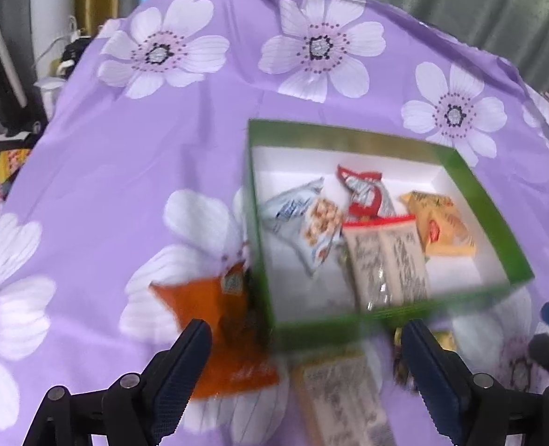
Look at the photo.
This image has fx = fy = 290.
Input: From where this photo was taken, how far away is point (457, 59) in m? Number only.
Output: 0.419
Input: I'd like the distance from the camera to point (348, 163). Report lengths in m. Number only.
Output: 0.327
Input: The beige printed packet at pixel (348, 415) to the orange packet at pixel (212, 313), how far in m? Number only.
Output: 0.117
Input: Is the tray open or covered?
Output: The tray is open at the top.
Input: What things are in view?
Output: Flowered cloth, green-rimmed tray, small packets, gripper fingers
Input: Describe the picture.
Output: A dark gripper is over a table with a purple flowered cloth, where small packets lie in and around a green-rimmed tray.
